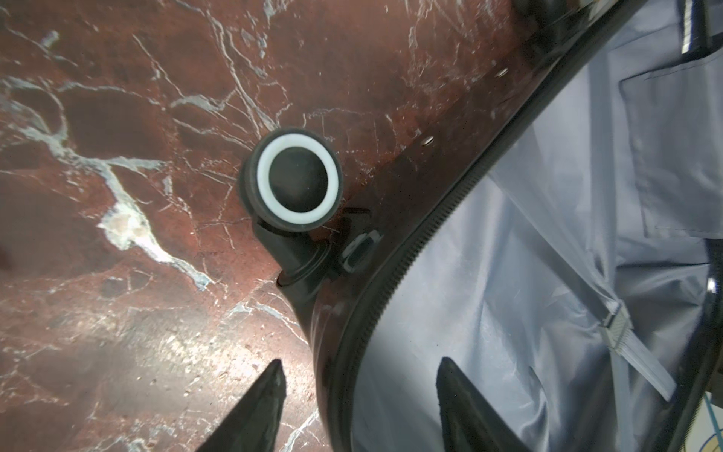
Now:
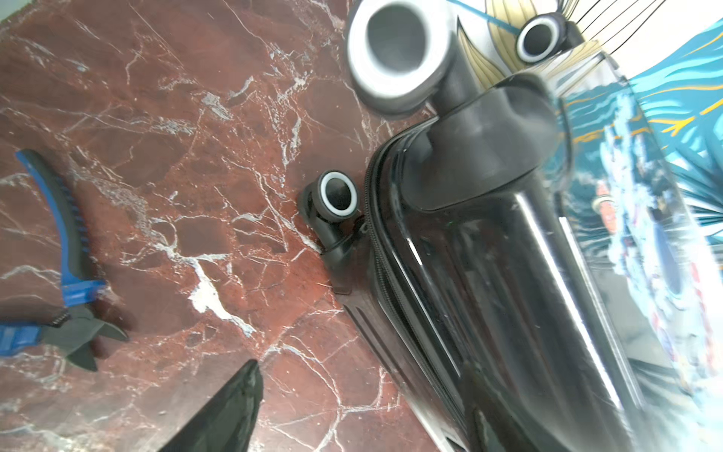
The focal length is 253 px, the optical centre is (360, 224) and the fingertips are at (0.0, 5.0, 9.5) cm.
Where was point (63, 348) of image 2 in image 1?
out of view
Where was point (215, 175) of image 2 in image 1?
[134, 12]
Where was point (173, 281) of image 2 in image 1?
[66, 196]
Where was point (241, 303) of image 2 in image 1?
[190, 240]
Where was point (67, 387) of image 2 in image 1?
out of view
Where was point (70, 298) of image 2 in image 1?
out of view
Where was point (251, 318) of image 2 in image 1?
[206, 265]
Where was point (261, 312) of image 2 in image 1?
[223, 257]
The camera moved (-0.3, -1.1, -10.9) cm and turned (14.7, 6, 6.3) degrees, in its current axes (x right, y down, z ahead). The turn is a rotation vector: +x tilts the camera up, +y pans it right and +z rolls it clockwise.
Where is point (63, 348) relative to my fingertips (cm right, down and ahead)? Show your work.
In image 1: out of view, so can't triangulate
Estimated depth ≈ 17.3 cm
Right of the camera ≈ -20.4 cm
Down from the camera ≈ 8.0 cm
Offset = (right, down, depth) − fingertips = (-20.4, 8.0, 17.3) − (0.0, 5.0, 9.5) = (-20.4, 3.0, 7.8) cm
Between the fingers? no
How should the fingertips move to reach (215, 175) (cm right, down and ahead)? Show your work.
In image 1: (134, 12)
Lens distortion: small
With the camera's turn undone = (134, 12) rotated by (-14.7, -6, -6.3) degrees = (105, 114)
Shift in x = 105 − 215 = -110 px
Pixels from centre = 105 − 360 = -255 px
Depth = (focal length × move right − pixels from centre × move ahead) ÷ shift = (253 × (-0.3) − (-255) × (-10.9)) ÷ (-110) = (-75.9 − 2779.5) ÷ (-110) = -2855.4 ÷ (-110) = 26.0 cm
Right of the camera ≈ -14.9 cm
Down from the camera ≈ -4.7 cm
Offset = (right, down, depth) − fingertips = (-14.9, -4.7, 26.0) − (0.0, 5.0, 9.5) = (-14.9, -9.7, 16.5) cm
Between the fingers? no
